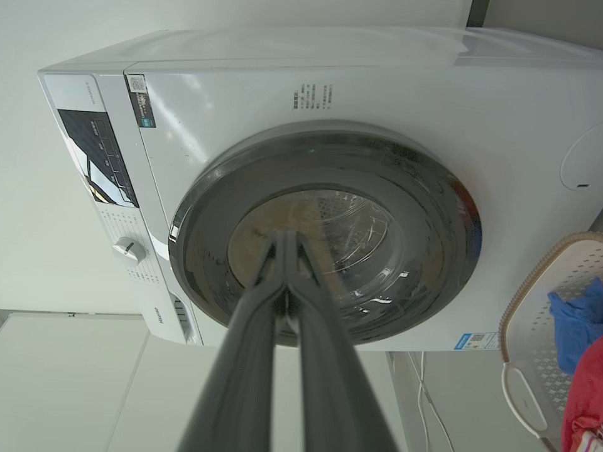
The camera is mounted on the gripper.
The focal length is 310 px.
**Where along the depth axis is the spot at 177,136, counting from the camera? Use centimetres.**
Maybe 40.4 cm.

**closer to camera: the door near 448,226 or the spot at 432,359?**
The closer one is the door near 448,226.

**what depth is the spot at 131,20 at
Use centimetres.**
It's roughly 80.2 cm from the lens.

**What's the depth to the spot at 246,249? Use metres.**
The depth is 0.539 m.

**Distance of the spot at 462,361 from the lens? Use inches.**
I'd say 39.0 in.

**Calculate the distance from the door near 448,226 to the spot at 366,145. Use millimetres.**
184 mm

